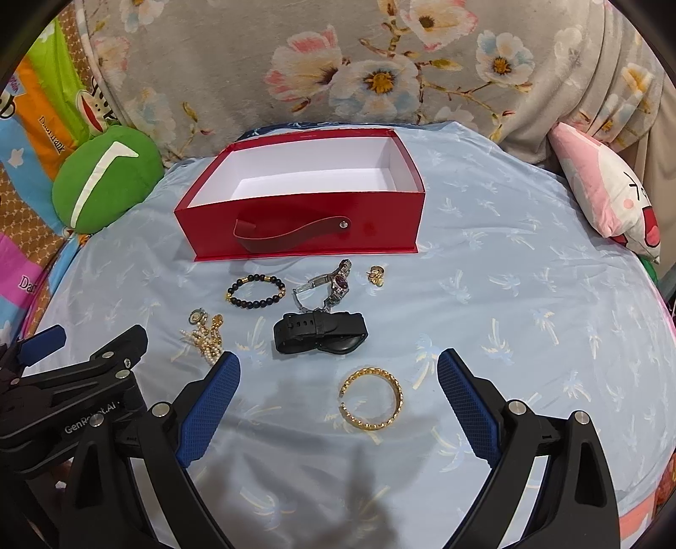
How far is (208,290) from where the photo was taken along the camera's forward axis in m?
0.314

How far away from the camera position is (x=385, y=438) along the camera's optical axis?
195 mm

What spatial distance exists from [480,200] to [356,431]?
0.439m

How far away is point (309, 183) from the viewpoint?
18.42 inches

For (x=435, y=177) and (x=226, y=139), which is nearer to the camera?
(x=435, y=177)

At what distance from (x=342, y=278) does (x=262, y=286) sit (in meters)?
0.099

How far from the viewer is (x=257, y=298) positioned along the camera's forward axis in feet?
0.992

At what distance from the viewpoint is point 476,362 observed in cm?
23.3

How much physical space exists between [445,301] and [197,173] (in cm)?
60.4

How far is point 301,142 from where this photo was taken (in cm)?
44.5

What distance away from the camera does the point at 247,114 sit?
525mm

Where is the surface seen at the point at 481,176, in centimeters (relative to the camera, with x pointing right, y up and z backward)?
(30.7, 23.3, -47.2)

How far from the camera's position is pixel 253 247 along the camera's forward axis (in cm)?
29.3

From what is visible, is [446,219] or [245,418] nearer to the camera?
[245,418]

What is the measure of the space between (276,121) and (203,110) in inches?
7.77

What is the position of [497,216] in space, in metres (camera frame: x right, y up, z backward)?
(0.280, 0.120, -0.392)

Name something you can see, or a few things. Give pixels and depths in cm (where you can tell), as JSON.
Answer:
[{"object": "gold open cuff bangle", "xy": [372, 399]}, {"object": "black rubber-strap watch", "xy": [319, 332], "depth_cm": 23.2}, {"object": "silver metal-link watch", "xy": [328, 285], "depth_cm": 31.1}, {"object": "pink-and-white plush pillow", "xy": [608, 199]}, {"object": "grey floral blanket", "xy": [262, 51]}]

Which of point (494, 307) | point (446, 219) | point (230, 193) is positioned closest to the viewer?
point (494, 307)
